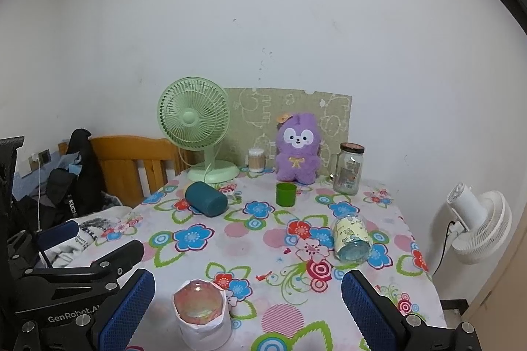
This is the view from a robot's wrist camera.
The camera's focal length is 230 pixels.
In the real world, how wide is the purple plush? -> 12.6 centimetres
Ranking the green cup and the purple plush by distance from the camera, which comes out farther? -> The purple plush
